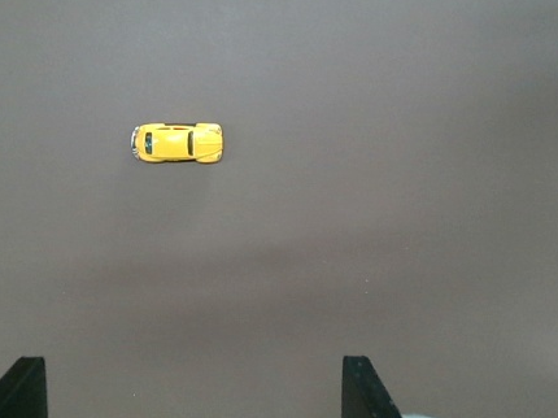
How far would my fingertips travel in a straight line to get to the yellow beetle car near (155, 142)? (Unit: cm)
Distance is 44.7 cm.
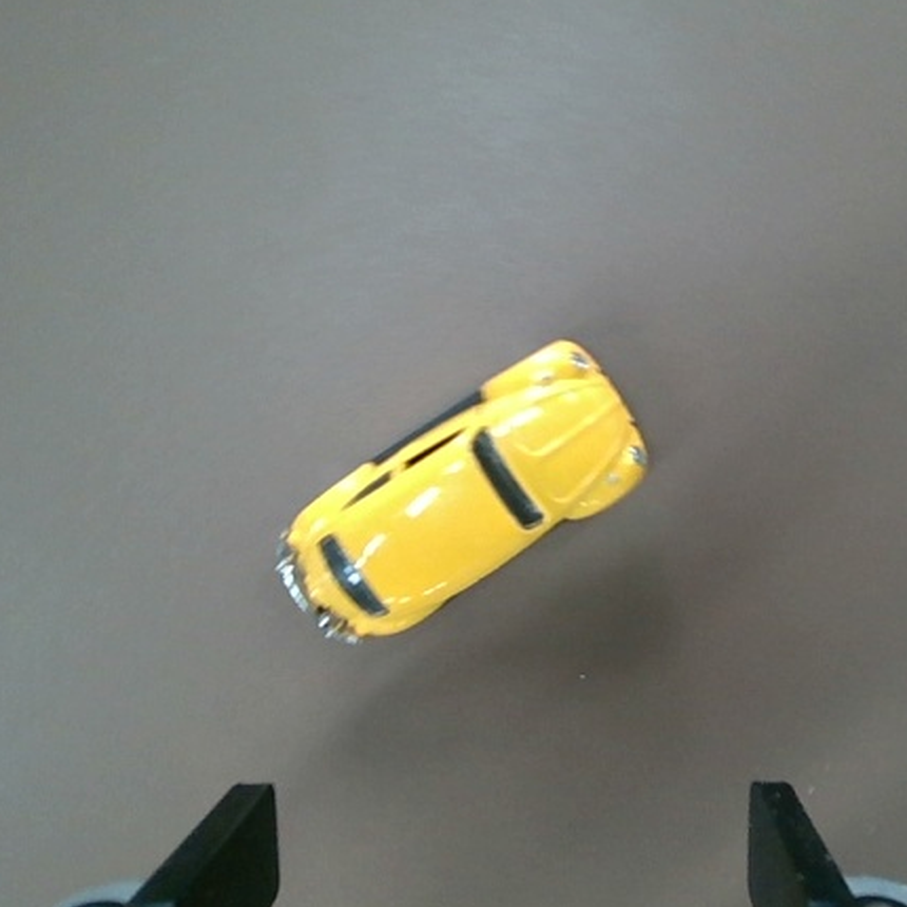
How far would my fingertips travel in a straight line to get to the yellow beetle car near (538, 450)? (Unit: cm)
Distance is 8.9 cm.
